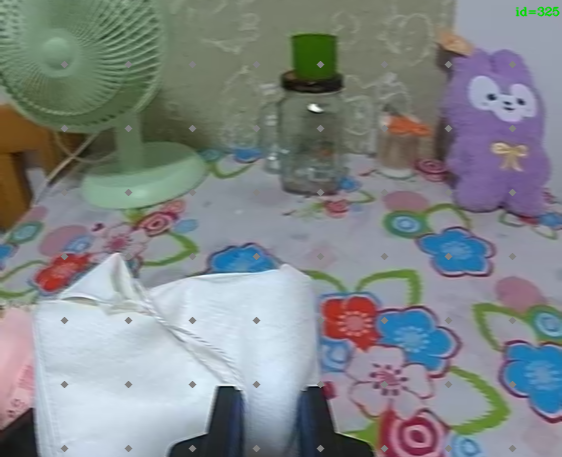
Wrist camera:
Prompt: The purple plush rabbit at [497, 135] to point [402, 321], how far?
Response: approx. 27.5 centimeters

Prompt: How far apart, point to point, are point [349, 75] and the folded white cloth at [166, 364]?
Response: approx. 57.5 centimeters

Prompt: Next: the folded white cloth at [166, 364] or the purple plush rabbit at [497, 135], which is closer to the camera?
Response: the folded white cloth

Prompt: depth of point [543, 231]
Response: approx. 49.2 centimeters

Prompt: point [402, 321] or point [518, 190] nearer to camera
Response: point [402, 321]

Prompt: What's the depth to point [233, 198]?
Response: approx. 56.6 centimeters

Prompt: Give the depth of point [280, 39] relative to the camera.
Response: approx. 60.8 centimeters

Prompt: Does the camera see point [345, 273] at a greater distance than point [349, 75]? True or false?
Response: false

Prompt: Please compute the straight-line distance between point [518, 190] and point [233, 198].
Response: approx. 34.4 centimeters

